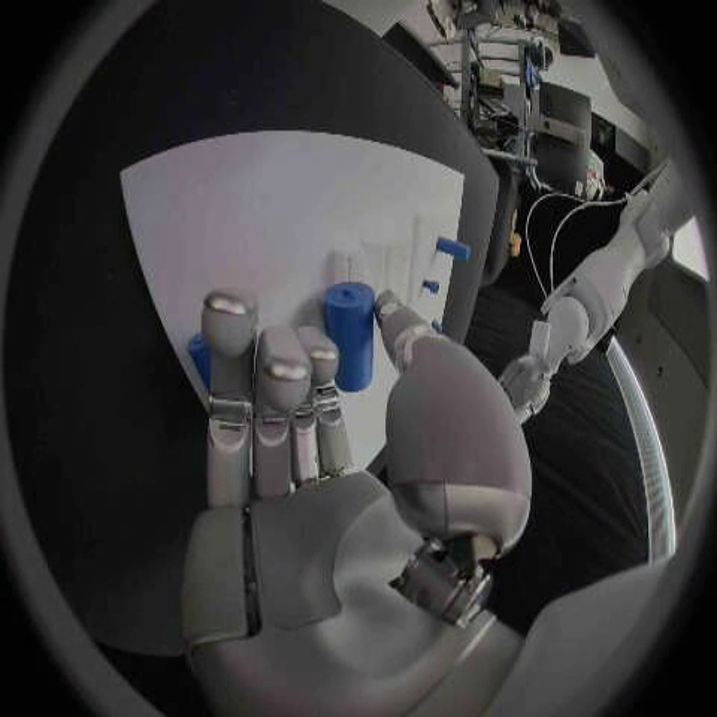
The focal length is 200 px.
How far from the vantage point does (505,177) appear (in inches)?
33.59

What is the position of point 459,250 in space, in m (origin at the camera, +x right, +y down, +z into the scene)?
(0.132, -0.106, 0.215)

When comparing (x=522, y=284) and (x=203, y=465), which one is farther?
(x=522, y=284)

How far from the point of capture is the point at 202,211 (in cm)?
7.1

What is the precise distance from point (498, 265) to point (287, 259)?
5.250ft

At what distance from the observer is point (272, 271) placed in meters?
0.110

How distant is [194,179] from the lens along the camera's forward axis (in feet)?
0.203

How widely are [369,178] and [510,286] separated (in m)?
3.559

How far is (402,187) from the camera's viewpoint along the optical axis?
0.160 m

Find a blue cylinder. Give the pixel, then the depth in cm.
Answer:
(351,330), 14.1 cm

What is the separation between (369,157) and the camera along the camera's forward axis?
4.90 inches

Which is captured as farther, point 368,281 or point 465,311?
point 465,311

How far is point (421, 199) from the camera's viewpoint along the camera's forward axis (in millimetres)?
187

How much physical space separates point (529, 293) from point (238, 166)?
3.637 metres

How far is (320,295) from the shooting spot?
14.3cm

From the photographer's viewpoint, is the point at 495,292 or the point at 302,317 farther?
the point at 495,292

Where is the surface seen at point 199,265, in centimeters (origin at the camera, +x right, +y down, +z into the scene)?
(-7.7, -3.7, 7.9)

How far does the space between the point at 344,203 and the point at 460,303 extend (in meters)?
0.450
